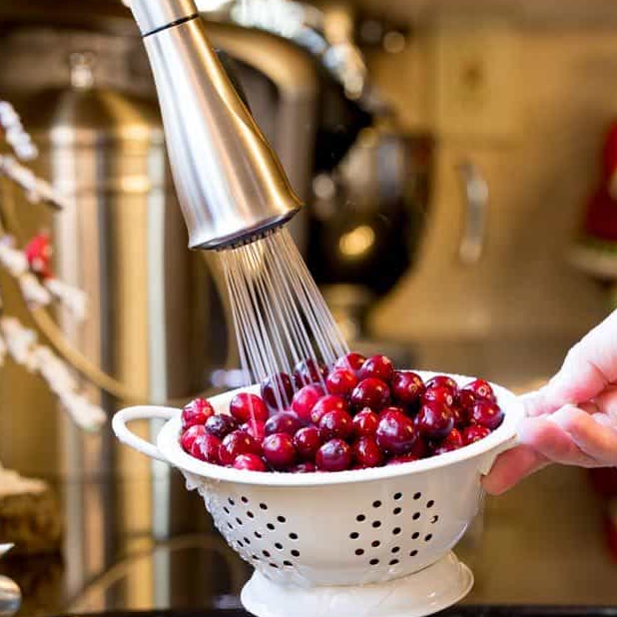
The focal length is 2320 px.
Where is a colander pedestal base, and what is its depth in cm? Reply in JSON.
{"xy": [358, 598], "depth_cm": 93.6}
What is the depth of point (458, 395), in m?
0.949
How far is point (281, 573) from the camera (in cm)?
94.2
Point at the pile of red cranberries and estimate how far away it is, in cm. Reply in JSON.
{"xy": [341, 418], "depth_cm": 90.8}
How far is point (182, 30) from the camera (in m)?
0.863
